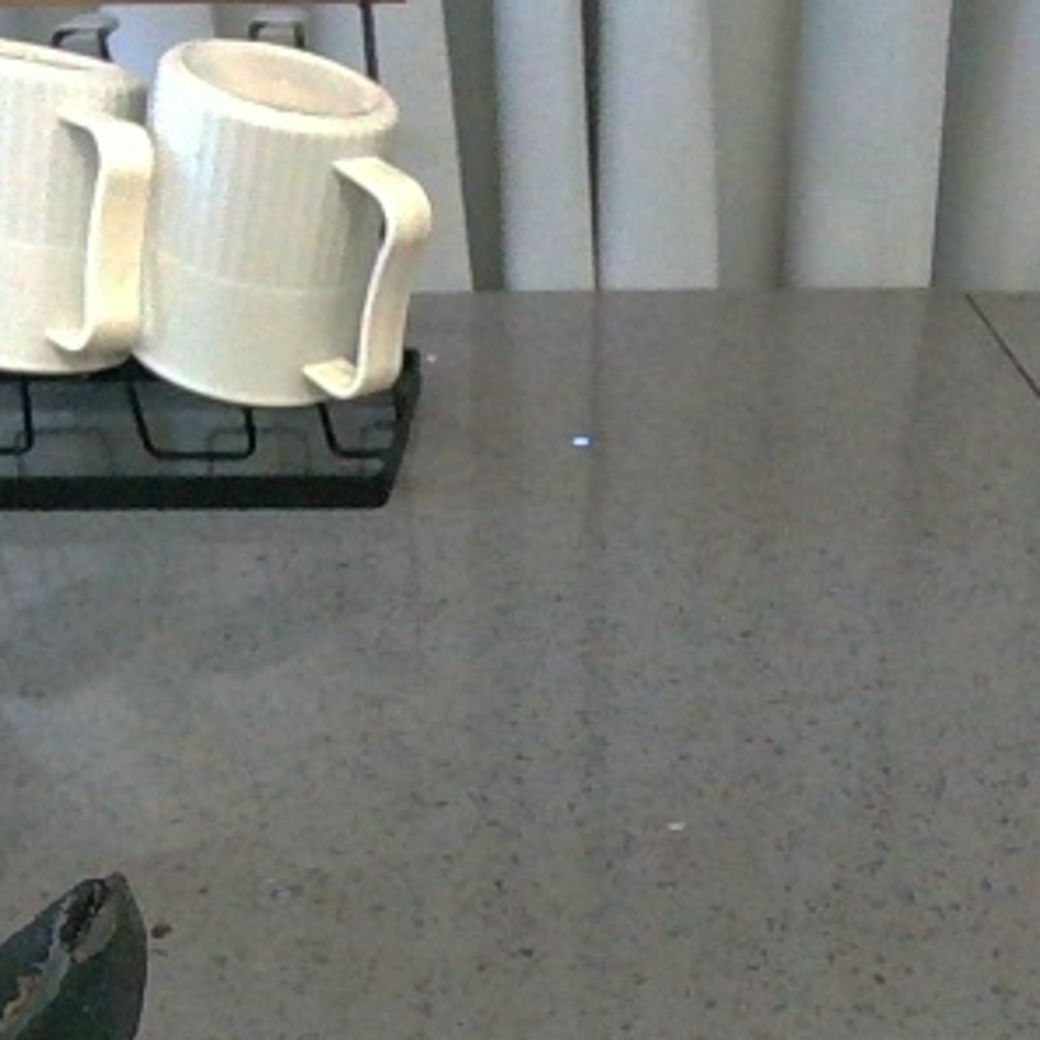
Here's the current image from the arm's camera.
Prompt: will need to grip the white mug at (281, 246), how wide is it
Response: 8.8 cm

